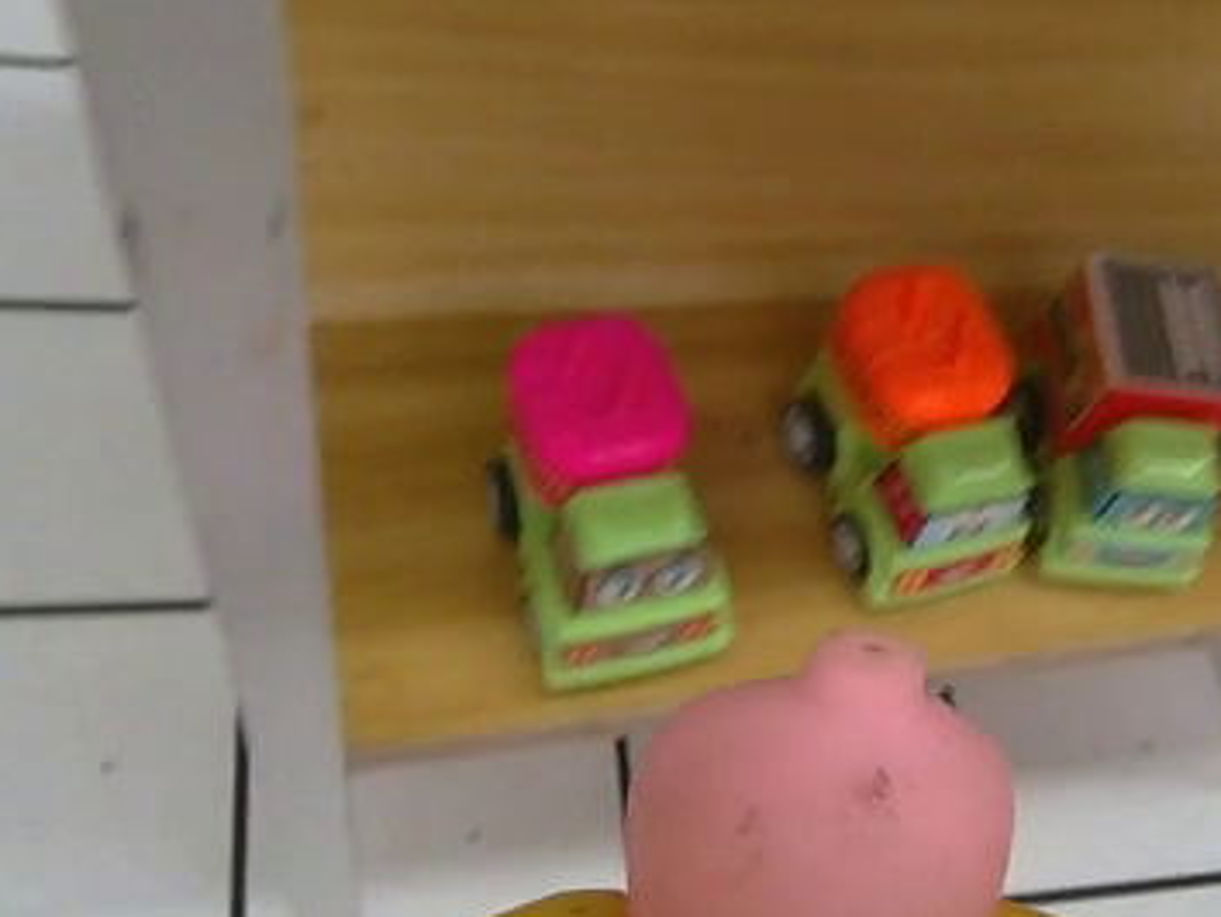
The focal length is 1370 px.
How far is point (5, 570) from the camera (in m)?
0.363
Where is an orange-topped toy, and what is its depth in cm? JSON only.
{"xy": [905, 405], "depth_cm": 21.7}
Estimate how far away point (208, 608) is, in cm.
37.2
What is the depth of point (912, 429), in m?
0.218
